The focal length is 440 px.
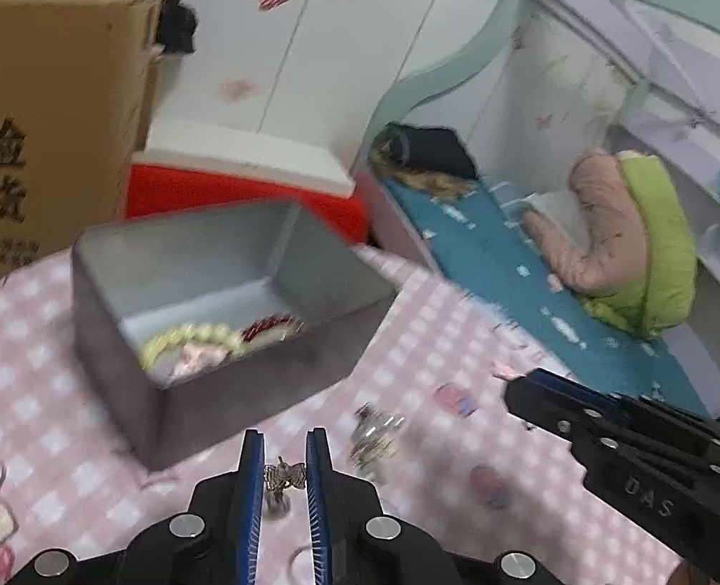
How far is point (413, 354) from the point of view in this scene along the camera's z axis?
31.2 cm

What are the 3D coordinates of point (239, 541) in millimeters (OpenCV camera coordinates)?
(-20, 44, 66)

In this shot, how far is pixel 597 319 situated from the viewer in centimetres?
135.9

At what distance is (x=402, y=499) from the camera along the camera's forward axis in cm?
21.4

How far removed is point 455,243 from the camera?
1.26 metres

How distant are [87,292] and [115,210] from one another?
2.613 feet

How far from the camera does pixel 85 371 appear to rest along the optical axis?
7.53 inches

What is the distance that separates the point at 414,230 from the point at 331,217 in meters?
0.27

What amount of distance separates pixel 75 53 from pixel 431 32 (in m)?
1.24

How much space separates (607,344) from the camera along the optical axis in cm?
124.1

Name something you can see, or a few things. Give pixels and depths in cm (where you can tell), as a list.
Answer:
- open grey tin box (115, 369): 15.6 cm
- small gold-bow pearl earring (284, 482): 12.1 cm
- yellow-green bead bracelet (186, 338)
- cardboard box (16, 141): 57.8 cm

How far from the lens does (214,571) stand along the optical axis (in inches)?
2.34

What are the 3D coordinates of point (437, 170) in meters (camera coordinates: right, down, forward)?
(0.271, -0.415, 1.451)

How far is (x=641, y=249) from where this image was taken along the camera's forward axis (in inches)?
49.64

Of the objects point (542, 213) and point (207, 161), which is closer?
point (207, 161)

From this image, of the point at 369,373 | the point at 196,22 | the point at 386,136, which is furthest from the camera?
the point at 386,136

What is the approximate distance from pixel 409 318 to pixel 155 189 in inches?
39.77

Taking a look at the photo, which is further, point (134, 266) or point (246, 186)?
point (246, 186)
